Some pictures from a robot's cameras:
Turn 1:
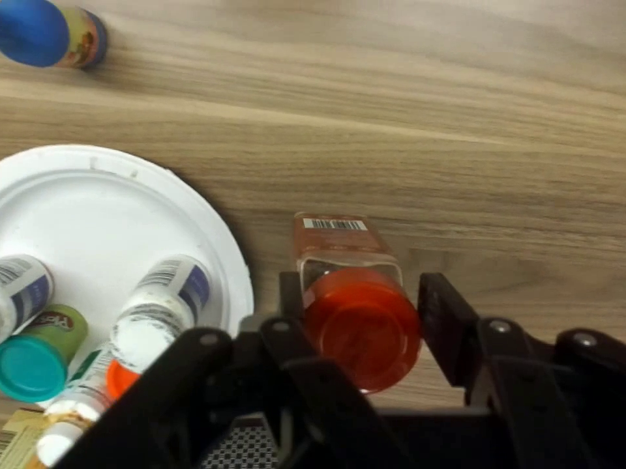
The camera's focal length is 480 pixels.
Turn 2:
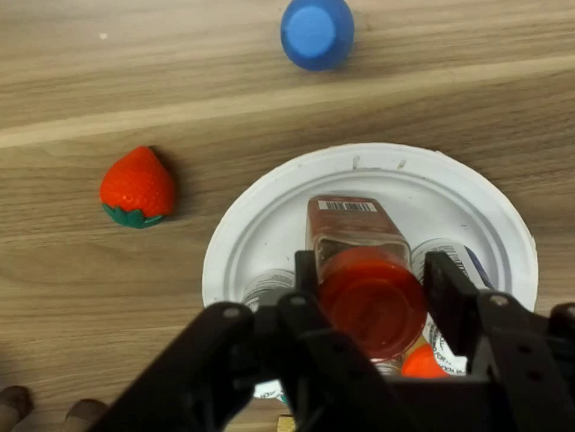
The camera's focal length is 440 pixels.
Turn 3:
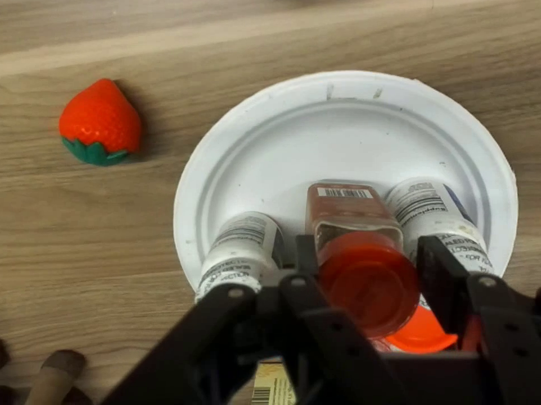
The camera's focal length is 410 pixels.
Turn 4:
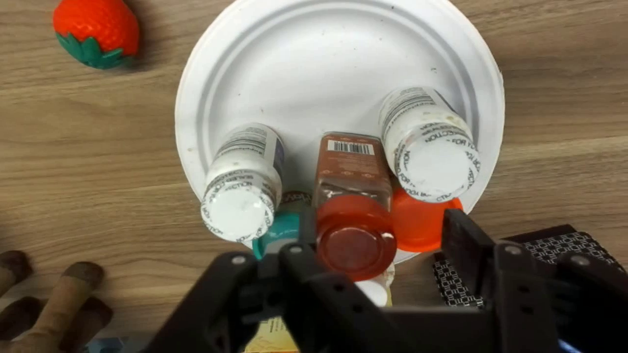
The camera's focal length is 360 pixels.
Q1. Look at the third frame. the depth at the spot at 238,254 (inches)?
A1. About 8.8 inches.

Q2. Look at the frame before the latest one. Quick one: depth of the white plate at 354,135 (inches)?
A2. About 9.9 inches.

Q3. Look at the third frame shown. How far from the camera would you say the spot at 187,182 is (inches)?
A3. About 10.2 inches.

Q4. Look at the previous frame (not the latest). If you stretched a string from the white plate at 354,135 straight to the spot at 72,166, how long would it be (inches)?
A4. About 7.4 inches.

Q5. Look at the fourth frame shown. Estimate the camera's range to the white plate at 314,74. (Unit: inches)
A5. About 9.4 inches.

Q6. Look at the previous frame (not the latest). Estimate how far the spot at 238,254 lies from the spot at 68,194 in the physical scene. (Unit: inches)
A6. About 5.8 inches.

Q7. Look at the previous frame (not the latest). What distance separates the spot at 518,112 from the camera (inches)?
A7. About 9.4 inches.

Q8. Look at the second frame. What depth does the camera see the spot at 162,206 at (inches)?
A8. About 10.3 inches.

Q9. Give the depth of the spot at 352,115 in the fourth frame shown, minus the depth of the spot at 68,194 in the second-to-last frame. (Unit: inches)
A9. -1.7 inches.

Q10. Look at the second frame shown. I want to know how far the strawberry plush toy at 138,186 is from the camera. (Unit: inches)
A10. About 10.0 inches.

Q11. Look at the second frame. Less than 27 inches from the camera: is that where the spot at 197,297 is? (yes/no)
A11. Yes.

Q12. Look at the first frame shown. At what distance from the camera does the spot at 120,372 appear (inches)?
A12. About 12.0 inches.

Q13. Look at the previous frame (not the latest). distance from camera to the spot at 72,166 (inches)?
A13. About 11.3 inches.

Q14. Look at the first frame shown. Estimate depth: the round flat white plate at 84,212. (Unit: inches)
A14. About 12.5 inches.

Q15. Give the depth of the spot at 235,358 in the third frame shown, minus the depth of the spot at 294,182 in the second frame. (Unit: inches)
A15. -5.7 inches.

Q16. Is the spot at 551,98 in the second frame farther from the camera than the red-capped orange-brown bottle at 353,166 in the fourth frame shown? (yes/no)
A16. Yes.

